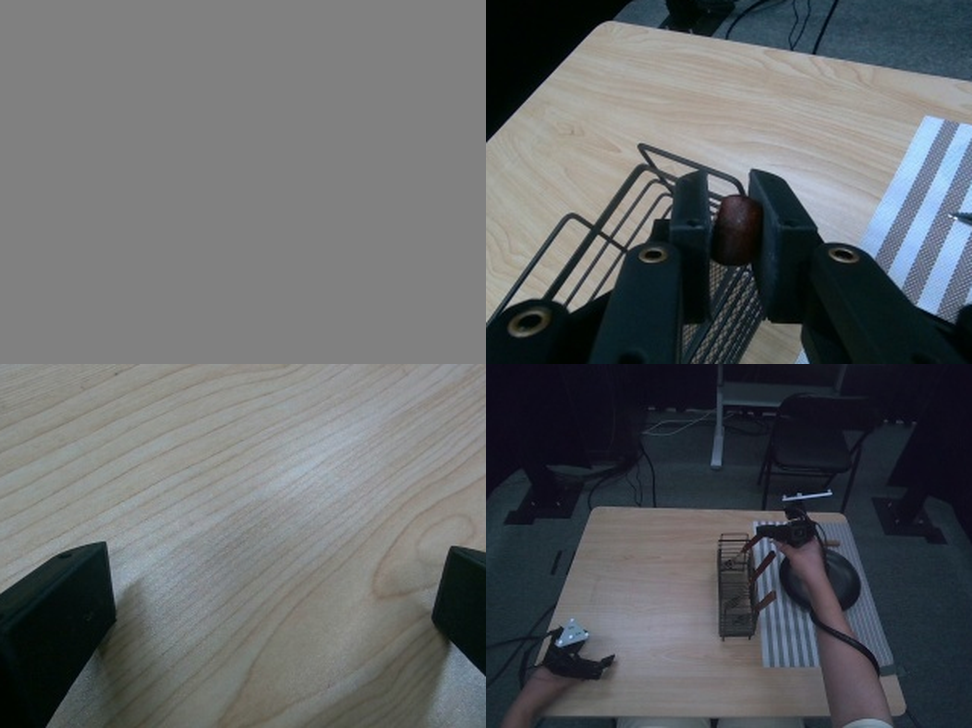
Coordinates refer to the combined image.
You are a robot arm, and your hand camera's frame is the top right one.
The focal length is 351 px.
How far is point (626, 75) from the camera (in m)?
0.478
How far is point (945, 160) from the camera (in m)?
0.274
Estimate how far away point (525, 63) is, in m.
1.029
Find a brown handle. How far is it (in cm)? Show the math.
Location: (738, 229)
Edges: (733, 264), (741, 196)
Apparent span = sqrt((741 - 733)**2 + (264 - 196)**2) = 68 px
Real span ~ 1.8 cm
Distance from the camera = focal length * real span / apparent span = 351 * 1.8 / 68 = 9.3 cm
